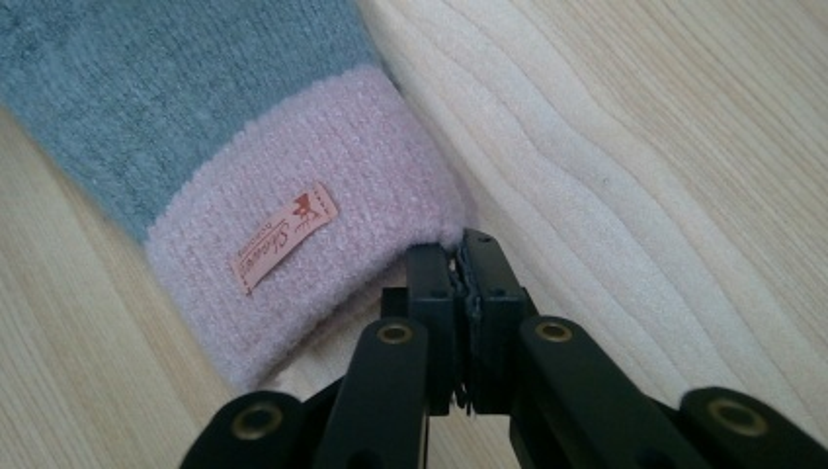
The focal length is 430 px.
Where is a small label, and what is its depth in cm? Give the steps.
Position in the image: (299, 219)
Edges: (236, 276), (327, 194)
Size in the image = √((327 − 236)² + (276 − 194)²) = 122 px
Actual size ≈ 3.5 cm
Distance from the camera = focal length × actual size / size in the image = 430 × 3.5 / 122 = 12.3 cm
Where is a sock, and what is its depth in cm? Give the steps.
Position in the image: (207, 104)
Edges: (106, 213), (361, 28)
Size in the image = √((361 − 106)² + (213 − 28)²) = 315 px
Actual size ≈ 10.7 cm
Distance from the camera = focal length × actual size / size in the image = 430 × 10.7 / 315 = 14.6 cm
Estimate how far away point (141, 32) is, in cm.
14.8
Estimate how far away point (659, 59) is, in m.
0.15
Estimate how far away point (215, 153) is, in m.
0.14
